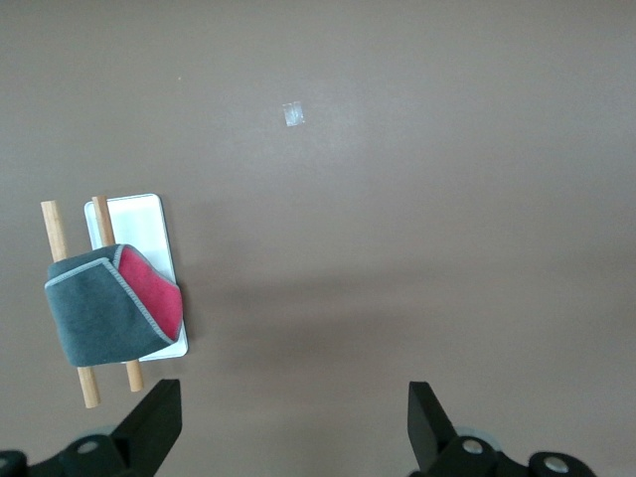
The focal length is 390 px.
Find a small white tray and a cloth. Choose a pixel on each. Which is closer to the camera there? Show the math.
Small white tray: pixel (135, 214), depth ≈ 54.6 cm
Cloth: pixel (117, 312), depth ≈ 44.6 cm
Compare the depths: 44.6 < 54.6
Closer: cloth
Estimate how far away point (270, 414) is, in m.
0.588
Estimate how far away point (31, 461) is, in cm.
59.5
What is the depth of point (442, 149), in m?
0.541
